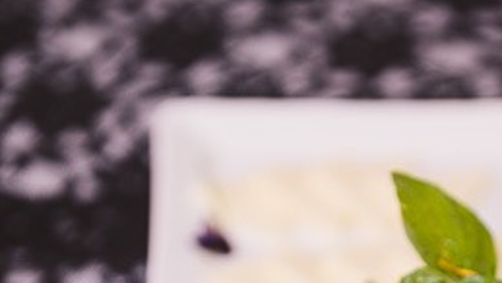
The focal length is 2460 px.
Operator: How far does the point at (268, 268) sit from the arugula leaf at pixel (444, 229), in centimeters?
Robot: 11.5 centimeters.
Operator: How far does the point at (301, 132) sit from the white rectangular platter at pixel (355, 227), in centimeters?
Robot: 7.2 centimeters.
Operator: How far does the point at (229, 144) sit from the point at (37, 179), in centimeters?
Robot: 7.6 centimeters.
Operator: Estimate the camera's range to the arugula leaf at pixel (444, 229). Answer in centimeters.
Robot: 76.5 centimeters.
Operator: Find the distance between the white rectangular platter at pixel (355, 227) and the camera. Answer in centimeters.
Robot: 88.1 centimeters.
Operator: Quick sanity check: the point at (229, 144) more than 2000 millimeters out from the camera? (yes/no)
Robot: No.
